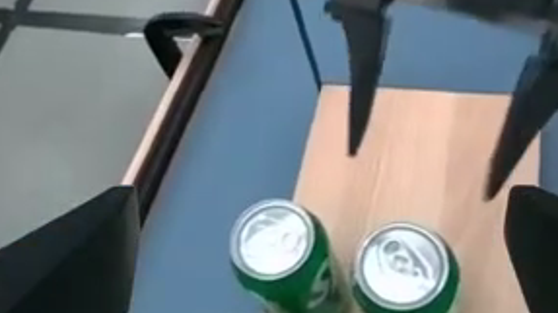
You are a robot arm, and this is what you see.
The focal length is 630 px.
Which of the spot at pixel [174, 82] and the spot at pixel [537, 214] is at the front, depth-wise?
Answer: spot at pixel [537, 214]
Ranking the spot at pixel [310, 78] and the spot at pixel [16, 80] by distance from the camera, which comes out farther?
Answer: spot at pixel [16, 80]
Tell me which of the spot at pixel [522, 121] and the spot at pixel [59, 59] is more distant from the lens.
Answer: spot at pixel [59, 59]
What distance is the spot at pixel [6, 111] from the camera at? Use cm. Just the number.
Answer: 196.5
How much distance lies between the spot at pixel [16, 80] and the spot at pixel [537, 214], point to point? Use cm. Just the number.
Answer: 214.0
